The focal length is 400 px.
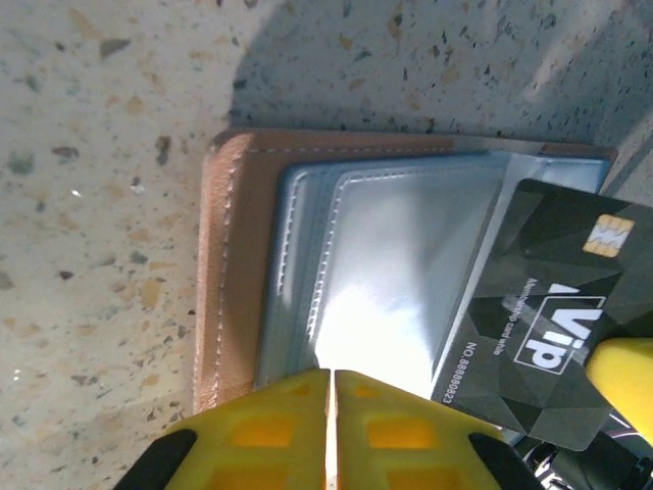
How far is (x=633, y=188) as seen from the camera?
205 mm

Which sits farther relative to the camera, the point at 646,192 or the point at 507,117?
the point at 646,192

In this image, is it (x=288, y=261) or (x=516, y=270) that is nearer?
(x=288, y=261)

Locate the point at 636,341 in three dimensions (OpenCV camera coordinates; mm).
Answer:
(91, 28, 115)

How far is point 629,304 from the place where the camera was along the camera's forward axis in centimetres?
11.5

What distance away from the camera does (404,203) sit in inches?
3.22

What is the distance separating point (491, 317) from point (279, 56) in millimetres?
101

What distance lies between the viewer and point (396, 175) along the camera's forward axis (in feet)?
0.253

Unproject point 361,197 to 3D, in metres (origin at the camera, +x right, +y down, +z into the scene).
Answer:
(0.007, -0.009, 0.074)

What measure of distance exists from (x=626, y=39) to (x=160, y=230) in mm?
153

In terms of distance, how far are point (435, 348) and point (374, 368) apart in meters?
0.027

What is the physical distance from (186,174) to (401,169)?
0.131 feet

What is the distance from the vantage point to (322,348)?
0.088 meters

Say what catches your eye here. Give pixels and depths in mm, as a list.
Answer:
- card holder [378, 255]: 84 mm

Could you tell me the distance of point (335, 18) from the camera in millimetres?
65

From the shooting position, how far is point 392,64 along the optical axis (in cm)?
7.6

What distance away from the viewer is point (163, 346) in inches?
2.91
